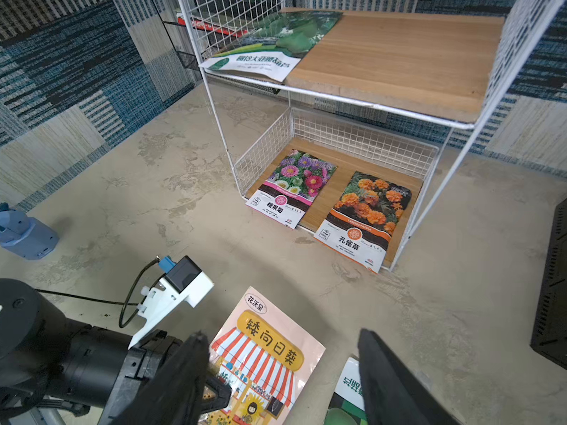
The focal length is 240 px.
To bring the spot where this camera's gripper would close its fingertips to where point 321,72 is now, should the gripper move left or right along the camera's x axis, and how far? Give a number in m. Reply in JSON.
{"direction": "right", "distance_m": 0.038}

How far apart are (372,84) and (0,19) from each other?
2.323ft

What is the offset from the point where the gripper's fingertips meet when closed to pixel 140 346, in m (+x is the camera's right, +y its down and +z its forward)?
(-0.131, 0.065, 0.122)

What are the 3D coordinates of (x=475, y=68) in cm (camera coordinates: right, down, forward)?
(17.0, -11.9, 21.2)

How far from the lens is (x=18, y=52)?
48.4 cm

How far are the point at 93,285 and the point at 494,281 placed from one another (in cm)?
65.2

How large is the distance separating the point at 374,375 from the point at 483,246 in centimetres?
42.8

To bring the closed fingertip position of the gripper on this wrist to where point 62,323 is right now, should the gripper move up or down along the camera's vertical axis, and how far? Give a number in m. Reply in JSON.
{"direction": "down", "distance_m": 0.032}

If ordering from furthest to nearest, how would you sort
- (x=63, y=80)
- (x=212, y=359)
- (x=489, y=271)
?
(x=63, y=80), (x=489, y=271), (x=212, y=359)

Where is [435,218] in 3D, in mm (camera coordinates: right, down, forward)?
(270, 9, 428)

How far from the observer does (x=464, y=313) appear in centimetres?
34.0

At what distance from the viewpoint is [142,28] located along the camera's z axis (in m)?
0.65

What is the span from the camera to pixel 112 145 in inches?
27.55

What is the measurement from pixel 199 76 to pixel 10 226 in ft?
2.14

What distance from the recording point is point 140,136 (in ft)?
2.16

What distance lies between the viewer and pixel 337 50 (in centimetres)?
26.8

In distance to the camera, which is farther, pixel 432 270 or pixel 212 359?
pixel 432 270

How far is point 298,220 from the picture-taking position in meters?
0.43

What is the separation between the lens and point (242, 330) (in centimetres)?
26.6

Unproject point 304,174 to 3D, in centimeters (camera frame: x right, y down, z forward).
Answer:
(4.3, -7.4, 49.9)

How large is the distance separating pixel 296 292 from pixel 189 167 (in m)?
0.38

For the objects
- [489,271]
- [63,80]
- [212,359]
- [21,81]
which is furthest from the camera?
[63,80]

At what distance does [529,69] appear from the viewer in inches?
15.83

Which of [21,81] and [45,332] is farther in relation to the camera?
[21,81]

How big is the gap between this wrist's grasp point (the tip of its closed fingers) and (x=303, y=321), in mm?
277

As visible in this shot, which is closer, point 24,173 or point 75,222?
point 75,222

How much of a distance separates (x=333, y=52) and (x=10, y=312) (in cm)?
34.8
